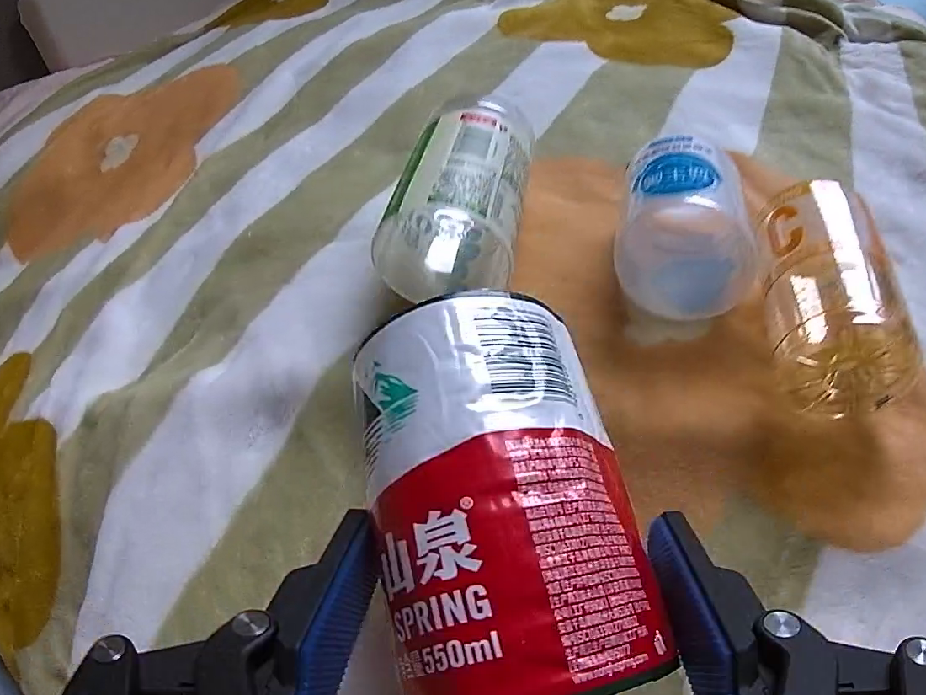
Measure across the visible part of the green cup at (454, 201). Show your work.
Actual size ≈ 5.6 cm
Endpoints: (393, 191), (521, 212)
Size in pixels = √((521 − 393)² + (212 − 191)²) = 130 px
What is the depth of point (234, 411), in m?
0.213
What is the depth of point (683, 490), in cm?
17.6
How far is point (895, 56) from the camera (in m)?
0.338
